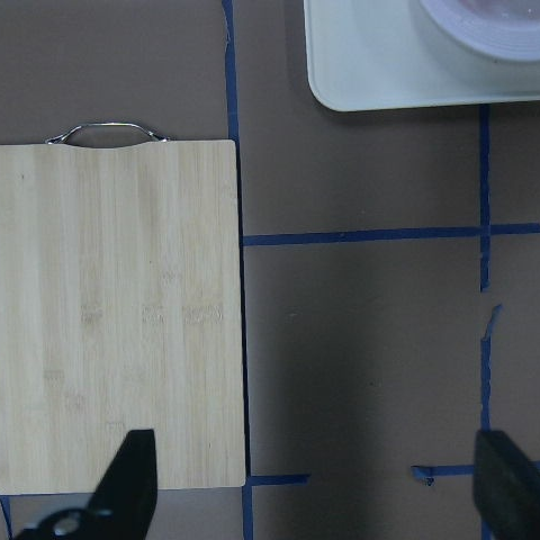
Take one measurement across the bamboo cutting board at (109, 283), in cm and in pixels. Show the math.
Real size ≈ 28.1 cm
Opposite edges: (105, 150), (116, 447)
Apparent size = √((116 − 105)² + (447 − 150)²) = 297 px
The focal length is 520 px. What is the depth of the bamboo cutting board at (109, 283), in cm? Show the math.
Depth = focal length × real size / apparent size = 520 × 28.1 / 297 = 49.2 cm
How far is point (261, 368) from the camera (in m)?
0.508
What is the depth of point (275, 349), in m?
0.507
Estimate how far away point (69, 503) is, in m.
0.508
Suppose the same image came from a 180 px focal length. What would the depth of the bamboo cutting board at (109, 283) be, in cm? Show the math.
Depth = focal length × real size / apparent size = 180 × 28.1 / 297 = 17.0 cm
